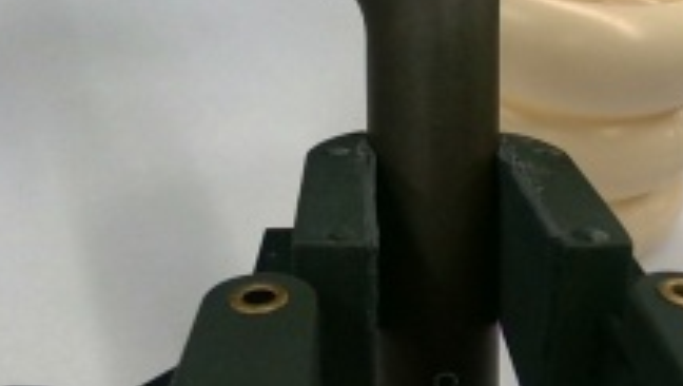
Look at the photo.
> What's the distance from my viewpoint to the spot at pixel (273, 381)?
Roughly 61mm.
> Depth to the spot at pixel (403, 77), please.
Roughly 93mm.
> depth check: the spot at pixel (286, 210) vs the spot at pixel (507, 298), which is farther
The spot at pixel (286, 210).
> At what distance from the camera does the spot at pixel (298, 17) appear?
Roughly 405mm.
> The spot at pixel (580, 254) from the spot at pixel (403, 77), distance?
Roughly 34mm.
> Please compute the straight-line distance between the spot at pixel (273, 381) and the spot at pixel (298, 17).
Roughly 364mm.
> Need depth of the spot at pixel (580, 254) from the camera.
Roughly 73mm.
